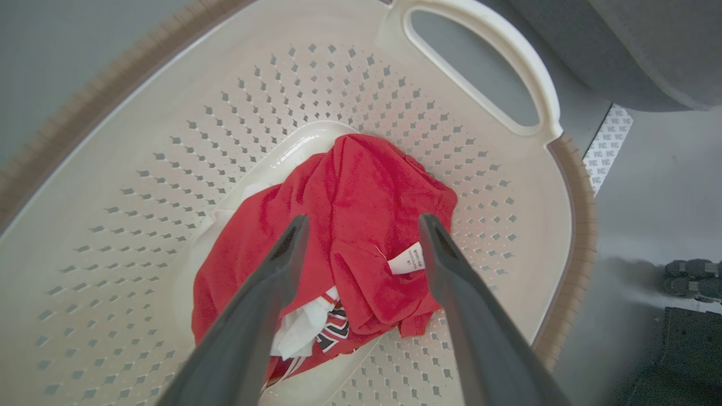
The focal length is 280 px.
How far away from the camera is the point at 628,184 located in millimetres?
338

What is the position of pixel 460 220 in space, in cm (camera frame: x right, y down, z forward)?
(8.4, 2.2, 23.1)

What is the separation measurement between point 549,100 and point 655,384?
0.402 meters

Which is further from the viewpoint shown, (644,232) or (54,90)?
(644,232)

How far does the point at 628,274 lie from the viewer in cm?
31.6

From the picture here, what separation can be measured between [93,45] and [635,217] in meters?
0.636

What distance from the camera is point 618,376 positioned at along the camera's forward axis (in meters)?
0.289

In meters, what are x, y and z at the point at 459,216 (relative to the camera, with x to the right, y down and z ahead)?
(0.083, 0.018, 0.229)

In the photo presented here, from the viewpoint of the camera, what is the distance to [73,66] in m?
0.246

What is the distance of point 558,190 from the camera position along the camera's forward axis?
149 millimetres

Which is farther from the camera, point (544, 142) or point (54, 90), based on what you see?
point (54, 90)

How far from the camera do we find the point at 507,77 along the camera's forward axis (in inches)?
12.79

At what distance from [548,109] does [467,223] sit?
4.75 inches

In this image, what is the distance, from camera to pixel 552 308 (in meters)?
0.156

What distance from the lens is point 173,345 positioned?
21.6 cm

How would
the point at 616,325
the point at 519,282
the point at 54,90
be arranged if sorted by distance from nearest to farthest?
the point at 519,282
the point at 54,90
the point at 616,325

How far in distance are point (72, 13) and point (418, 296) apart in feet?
1.395
